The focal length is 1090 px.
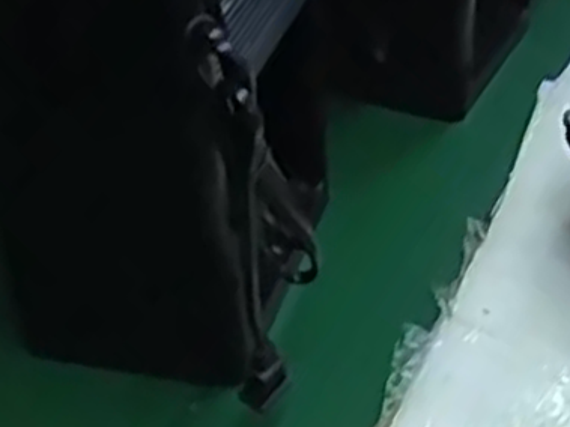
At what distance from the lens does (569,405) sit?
0.573 meters

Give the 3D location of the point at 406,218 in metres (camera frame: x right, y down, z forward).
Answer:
(0.086, 0.004, 0.765)

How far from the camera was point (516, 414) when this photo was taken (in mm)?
570

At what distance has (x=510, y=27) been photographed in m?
0.937

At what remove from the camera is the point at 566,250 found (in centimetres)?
68.4

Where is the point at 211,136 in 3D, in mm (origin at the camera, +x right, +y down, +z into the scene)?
(-33, -36, 525)

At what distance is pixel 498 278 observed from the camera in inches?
25.74

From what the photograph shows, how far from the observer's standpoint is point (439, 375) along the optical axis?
1.914ft

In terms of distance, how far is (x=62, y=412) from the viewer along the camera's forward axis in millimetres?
741

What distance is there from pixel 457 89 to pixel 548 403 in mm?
337

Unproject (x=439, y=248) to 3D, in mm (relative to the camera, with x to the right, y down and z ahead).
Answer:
(110, 25, 767)

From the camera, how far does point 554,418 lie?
568 millimetres

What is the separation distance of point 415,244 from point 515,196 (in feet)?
0.273

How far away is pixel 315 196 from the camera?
73.4cm
